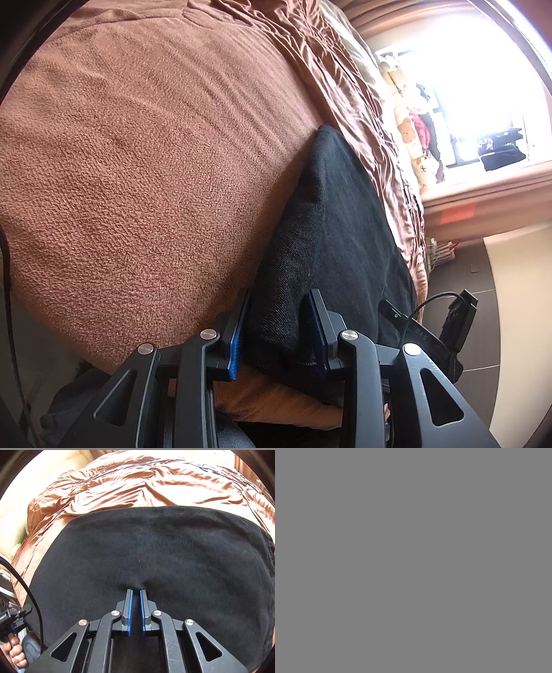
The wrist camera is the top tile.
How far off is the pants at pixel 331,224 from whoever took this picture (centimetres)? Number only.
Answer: 20.3
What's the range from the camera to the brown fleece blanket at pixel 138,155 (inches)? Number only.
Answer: 3.4
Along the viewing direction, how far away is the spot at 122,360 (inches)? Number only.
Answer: 2.5
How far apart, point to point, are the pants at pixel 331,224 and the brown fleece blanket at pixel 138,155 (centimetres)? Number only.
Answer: 17.4
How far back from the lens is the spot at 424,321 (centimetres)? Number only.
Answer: 136.7
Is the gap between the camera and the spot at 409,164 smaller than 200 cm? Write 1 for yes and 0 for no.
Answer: 1
